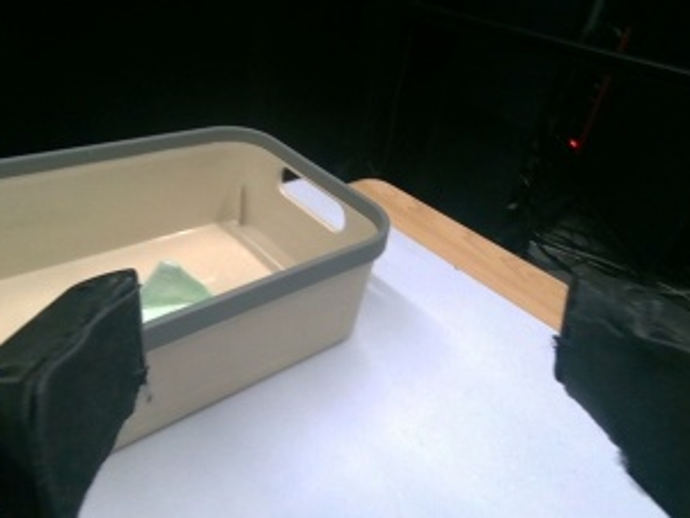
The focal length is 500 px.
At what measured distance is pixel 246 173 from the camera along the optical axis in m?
0.43

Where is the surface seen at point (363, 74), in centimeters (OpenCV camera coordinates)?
(4.6, -49.1, 133.4)

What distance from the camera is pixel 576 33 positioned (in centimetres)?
152.9

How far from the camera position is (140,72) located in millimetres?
881

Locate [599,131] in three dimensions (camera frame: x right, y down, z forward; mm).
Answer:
(878, -442, 1797)

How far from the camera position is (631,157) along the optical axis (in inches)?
65.42

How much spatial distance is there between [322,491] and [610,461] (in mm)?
173

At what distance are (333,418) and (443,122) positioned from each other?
51.03 inches

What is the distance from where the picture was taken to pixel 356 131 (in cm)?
142.1

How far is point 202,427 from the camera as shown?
0.900 ft

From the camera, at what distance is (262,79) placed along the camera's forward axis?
3.627 ft

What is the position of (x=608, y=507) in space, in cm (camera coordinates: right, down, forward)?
(14.0, 13.3, 27.5)

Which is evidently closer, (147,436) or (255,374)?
(147,436)

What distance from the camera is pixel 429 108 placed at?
1440 mm

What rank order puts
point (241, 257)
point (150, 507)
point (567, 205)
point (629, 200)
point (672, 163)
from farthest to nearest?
1. point (567, 205)
2. point (629, 200)
3. point (672, 163)
4. point (241, 257)
5. point (150, 507)

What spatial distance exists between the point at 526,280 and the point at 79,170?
39.5cm

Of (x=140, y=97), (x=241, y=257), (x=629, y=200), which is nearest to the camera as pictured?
(x=241, y=257)

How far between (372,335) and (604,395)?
28.0 centimetres

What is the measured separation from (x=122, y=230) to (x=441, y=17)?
1046 millimetres

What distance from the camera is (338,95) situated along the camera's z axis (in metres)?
1.32

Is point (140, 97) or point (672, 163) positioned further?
point (672, 163)

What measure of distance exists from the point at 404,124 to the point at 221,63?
63.6cm
